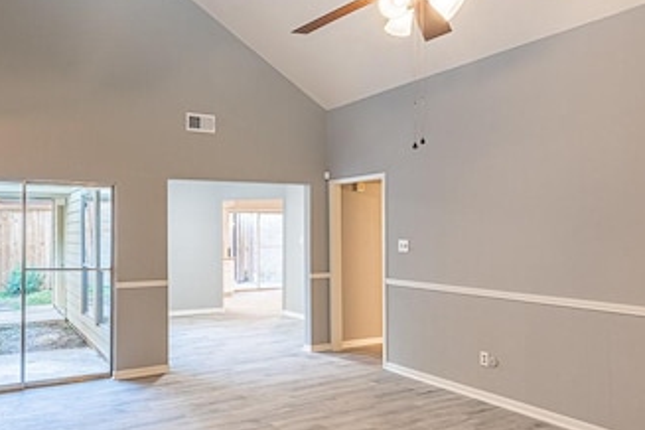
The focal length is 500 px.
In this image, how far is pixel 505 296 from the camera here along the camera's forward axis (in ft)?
16.1

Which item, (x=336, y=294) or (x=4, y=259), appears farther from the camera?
(x=336, y=294)

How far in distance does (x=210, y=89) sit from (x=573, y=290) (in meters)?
3.96

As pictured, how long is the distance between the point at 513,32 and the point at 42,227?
4691 mm

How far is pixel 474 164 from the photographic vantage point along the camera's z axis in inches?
202

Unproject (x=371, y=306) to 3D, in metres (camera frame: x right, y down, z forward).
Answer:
(0.59, 1.28, 7.19)

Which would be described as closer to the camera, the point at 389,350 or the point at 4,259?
the point at 4,259

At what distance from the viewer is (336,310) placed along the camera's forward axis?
671 centimetres

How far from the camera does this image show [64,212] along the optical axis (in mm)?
4893

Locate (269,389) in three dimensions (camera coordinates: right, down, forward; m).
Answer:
(-0.56, 1.73, 4.88)

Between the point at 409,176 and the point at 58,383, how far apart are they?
4.28 m

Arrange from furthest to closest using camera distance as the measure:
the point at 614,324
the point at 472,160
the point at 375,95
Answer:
1. the point at 375,95
2. the point at 472,160
3. the point at 614,324

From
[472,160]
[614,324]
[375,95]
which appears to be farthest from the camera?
[375,95]

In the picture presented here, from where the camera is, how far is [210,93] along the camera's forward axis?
5614 mm

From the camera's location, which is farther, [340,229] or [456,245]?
[340,229]

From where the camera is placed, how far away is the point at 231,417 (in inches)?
160

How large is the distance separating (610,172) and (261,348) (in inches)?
168

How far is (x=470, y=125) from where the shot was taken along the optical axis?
5.17m

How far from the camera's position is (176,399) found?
4382 mm

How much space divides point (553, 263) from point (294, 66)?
3402mm

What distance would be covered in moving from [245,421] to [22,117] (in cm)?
348

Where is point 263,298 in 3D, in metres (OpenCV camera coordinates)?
(-1.39, 1.87, 10.96)

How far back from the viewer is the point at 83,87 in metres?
4.71
